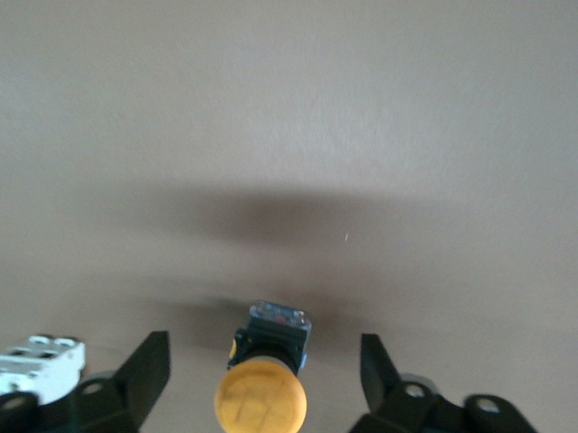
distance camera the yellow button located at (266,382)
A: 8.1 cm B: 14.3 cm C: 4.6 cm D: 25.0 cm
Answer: B
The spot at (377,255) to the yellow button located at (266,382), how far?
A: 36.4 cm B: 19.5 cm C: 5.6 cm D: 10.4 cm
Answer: D
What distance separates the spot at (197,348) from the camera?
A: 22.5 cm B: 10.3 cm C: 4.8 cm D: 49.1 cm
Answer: A
